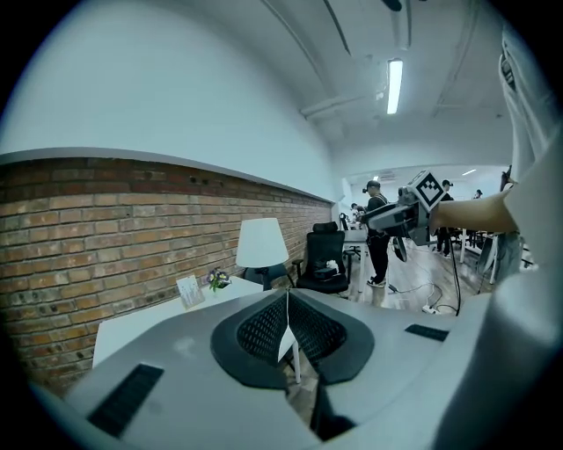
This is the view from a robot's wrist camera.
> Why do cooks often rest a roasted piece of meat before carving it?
To help it keep its juices.
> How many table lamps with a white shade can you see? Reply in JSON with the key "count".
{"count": 1}
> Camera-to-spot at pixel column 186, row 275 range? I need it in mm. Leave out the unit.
600
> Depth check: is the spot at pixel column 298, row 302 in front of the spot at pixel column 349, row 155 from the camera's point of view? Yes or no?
yes
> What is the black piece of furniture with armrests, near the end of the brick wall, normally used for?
It is an office chair, used for sitting on, usually at a desk.
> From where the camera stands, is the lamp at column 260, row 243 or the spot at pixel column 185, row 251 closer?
lamp at column 260, row 243
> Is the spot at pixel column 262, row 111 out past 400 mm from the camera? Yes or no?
yes
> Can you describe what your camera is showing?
My gripper is in front of a brick wall in a bright indoor room, with a white table, some furniture and people in the background.
